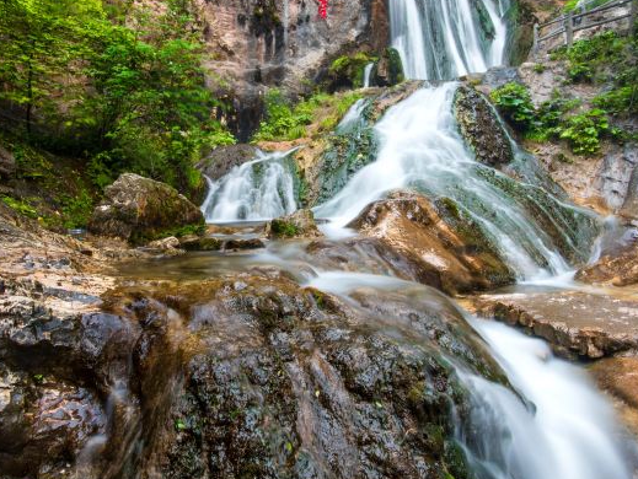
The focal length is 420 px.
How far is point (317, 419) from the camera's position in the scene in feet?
8.85

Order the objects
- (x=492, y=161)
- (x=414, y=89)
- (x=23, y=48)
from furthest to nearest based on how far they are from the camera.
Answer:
(x=414, y=89), (x=492, y=161), (x=23, y=48)

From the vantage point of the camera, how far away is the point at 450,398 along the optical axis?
3101 millimetres

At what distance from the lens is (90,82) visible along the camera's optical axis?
659 cm

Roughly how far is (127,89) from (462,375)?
6.16 metres

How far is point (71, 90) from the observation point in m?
6.75

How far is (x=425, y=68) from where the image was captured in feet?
60.2

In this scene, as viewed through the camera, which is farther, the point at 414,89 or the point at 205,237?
the point at 414,89

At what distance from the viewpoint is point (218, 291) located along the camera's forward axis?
11.2 ft

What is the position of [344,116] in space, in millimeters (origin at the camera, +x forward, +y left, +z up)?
(12834, -741, 3863)

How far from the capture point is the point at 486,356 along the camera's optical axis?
12.7 ft

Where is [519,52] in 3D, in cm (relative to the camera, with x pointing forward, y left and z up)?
(1771, -825, 789)

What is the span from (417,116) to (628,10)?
6.99 metres

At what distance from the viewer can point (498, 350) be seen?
4504 millimetres

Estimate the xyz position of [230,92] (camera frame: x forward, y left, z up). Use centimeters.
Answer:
(1515, 338, 557)

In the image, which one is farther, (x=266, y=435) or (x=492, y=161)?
(x=492, y=161)

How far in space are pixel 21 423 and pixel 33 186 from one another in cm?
458

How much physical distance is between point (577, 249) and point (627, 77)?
6260 mm

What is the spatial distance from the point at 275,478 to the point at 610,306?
4676 mm

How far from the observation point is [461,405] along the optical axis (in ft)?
10.4

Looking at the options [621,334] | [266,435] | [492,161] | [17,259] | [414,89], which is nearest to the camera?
[266,435]

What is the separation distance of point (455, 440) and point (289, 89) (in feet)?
51.8

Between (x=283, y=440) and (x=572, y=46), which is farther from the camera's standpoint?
(x=572, y=46)
